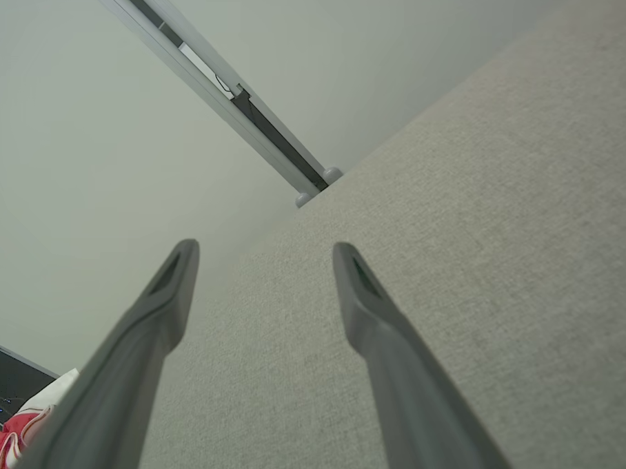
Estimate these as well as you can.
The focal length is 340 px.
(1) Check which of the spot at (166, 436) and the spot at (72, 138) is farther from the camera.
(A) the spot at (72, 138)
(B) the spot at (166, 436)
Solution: A
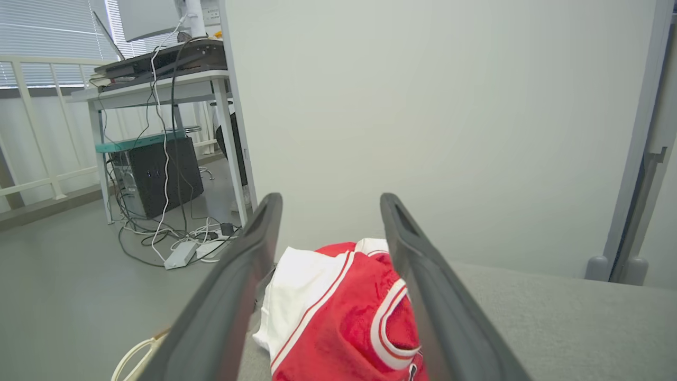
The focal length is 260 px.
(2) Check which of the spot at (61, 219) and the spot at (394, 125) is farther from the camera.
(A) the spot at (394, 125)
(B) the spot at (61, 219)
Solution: B
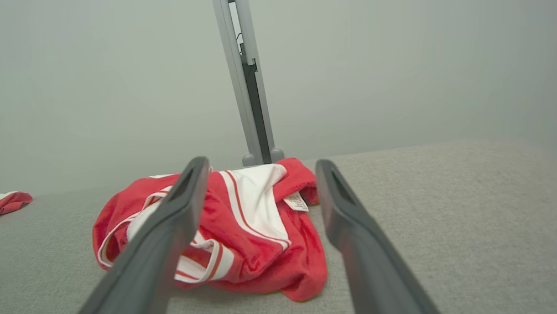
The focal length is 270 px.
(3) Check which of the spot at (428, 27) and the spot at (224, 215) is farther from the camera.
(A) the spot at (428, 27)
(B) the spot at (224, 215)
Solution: A
